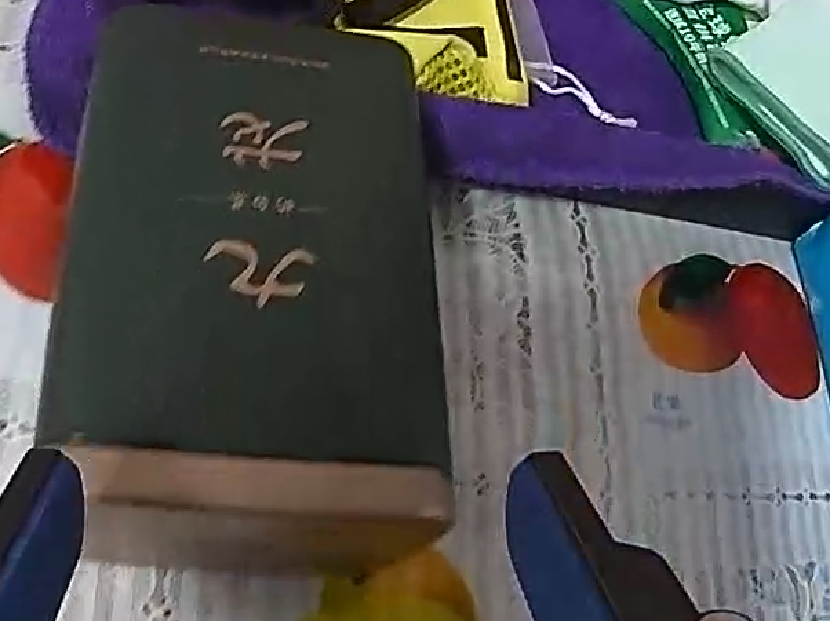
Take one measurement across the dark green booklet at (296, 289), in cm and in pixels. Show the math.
Actual size: about 7.5 cm
Endpoints: (61, 282), (436, 294)
Apparent size = sqrt((436 - 61)^2 + (294 - 282)^2) = 375 px
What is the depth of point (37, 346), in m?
0.21
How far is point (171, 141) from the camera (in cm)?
17.7
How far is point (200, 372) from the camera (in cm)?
15.2
